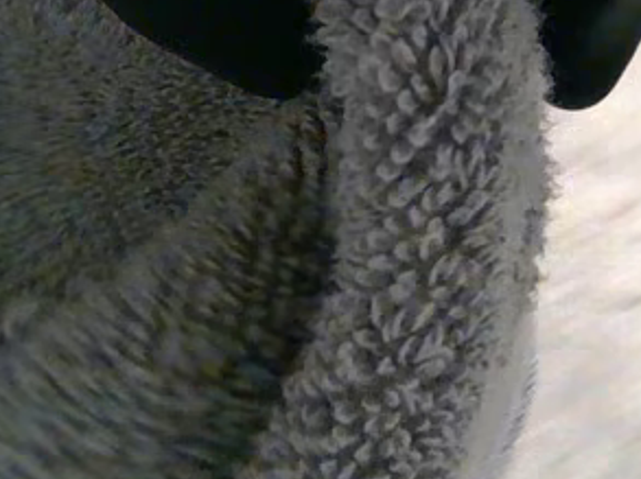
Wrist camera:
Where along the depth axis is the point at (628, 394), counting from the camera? 0.503 m
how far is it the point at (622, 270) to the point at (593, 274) 0.018 m
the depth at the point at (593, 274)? 0.529 m
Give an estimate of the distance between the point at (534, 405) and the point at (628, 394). 0.057 m
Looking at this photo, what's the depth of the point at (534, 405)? 0.510 m
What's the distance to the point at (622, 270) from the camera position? 0.528 m
